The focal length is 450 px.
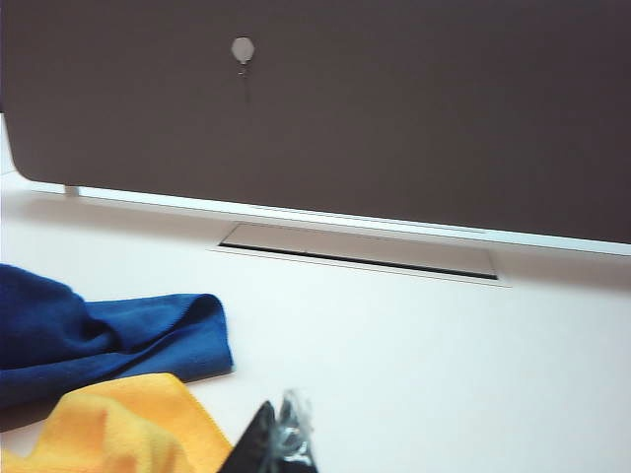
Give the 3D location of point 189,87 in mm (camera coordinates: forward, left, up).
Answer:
(668, 195, 220)

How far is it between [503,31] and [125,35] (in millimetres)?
523

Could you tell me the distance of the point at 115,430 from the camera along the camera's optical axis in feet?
0.817

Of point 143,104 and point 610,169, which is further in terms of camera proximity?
point 143,104

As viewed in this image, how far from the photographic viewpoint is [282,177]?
698 mm

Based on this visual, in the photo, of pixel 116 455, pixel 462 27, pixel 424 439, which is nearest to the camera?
pixel 116 455

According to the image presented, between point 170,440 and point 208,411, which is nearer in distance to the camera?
point 170,440

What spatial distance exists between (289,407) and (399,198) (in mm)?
418

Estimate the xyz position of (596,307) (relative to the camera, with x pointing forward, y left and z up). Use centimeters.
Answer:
(51.7, -31.6, -8.4)

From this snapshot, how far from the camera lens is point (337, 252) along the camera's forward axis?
620 mm

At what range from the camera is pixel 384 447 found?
0.314 metres

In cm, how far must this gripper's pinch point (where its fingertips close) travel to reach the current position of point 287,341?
33.4

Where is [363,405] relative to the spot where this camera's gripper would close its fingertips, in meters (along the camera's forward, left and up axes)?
(0.256, -0.042, -0.096)

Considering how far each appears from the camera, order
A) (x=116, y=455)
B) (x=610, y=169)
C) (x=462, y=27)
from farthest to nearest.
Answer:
(x=610, y=169)
(x=462, y=27)
(x=116, y=455)

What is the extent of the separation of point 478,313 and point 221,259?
0.319 metres

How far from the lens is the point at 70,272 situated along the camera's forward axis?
0.527 metres

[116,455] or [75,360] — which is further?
[75,360]

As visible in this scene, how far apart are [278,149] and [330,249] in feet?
0.585

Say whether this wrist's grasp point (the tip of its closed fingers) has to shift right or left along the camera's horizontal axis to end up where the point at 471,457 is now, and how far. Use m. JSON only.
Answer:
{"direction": "right", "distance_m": 0.113}

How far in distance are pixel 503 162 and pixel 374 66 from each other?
225 mm

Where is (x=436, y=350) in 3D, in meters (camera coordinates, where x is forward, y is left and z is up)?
(0.424, -0.109, -0.109)

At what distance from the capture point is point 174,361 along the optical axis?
1.203 ft

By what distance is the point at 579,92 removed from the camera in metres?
0.583

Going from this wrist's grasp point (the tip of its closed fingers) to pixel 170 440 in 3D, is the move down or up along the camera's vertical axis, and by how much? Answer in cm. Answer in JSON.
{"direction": "down", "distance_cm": 8.6}

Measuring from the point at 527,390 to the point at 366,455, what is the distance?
161mm

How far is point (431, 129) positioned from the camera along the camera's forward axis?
633mm

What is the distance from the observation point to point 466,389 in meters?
0.376
